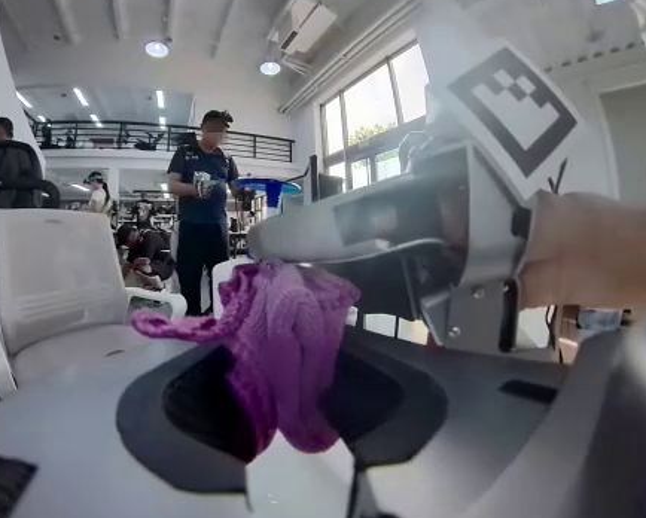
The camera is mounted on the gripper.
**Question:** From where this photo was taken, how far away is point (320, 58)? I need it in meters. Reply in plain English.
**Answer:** From where the picture was taken, point (320, 58) is about 4.39 m away.

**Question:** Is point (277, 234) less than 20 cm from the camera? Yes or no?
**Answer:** yes

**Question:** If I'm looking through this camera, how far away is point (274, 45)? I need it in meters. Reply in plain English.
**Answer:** Looking through the camera, point (274, 45) is about 4.04 m away.

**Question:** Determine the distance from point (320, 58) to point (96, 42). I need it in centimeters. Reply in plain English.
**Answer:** The actual distance between point (320, 58) and point (96, 42) is close to 592 cm.

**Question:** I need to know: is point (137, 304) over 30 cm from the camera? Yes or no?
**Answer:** yes

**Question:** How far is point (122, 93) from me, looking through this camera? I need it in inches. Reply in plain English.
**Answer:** Measured from the camera, point (122, 93) is 133 in away.

